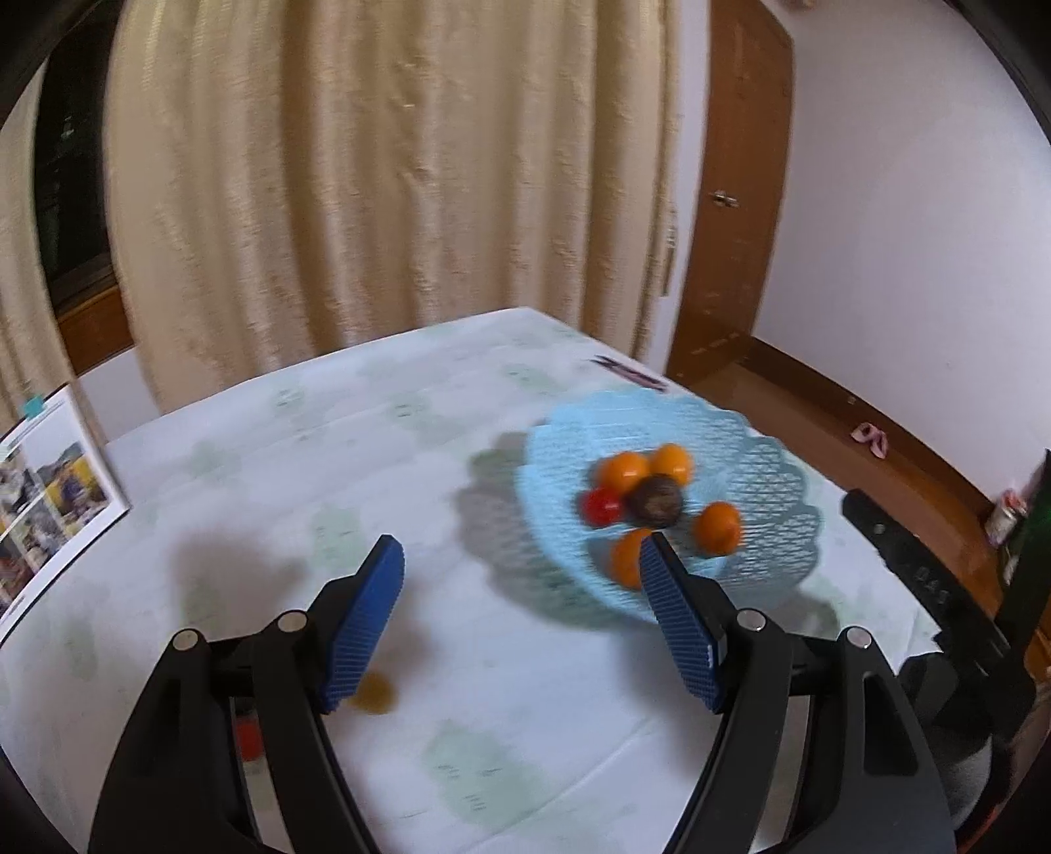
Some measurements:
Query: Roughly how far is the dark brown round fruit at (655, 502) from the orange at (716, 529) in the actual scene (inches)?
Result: About 1.9 inches
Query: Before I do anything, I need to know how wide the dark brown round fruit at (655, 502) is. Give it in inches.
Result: About 1.6 inches
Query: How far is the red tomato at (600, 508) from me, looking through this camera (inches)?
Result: About 10.7 inches
